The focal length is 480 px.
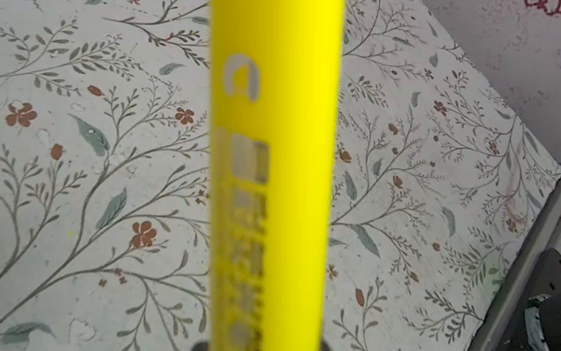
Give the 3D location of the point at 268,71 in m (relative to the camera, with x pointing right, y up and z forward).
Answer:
(-0.002, 0.011, 0.052)

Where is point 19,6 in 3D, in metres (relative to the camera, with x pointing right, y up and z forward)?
(-0.173, 0.105, 0.299)

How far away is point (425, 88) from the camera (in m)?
0.529

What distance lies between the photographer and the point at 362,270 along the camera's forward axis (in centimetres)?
36.2

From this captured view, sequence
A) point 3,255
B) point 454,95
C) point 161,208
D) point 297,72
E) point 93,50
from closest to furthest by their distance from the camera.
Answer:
point 297,72 < point 3,255 < point 161,208 < point 93,50 < point 454,95

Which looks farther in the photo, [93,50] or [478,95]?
[478,95]

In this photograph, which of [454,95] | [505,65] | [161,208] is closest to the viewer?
[161,208]

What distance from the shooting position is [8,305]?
232 millimetres

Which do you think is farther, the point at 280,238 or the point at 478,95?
the point at 478,95

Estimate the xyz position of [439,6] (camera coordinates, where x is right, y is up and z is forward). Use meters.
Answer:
(0.230, 0.232, 0.676)

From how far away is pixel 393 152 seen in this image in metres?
0.445

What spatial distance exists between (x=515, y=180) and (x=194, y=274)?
1.301ft

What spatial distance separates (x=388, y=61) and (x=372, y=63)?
29mm

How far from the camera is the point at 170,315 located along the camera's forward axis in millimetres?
272

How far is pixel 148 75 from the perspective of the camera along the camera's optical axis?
1.092ft

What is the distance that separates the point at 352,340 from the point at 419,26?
40.4cm

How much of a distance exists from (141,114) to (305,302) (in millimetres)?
274

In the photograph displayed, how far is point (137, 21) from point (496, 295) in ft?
1.220

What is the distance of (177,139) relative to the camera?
32.2 centimetres

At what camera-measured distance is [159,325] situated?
0.877 feet

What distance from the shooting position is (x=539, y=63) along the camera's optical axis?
62.8cm

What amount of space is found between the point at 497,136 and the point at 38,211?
493 mm

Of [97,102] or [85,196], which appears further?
[97,102]
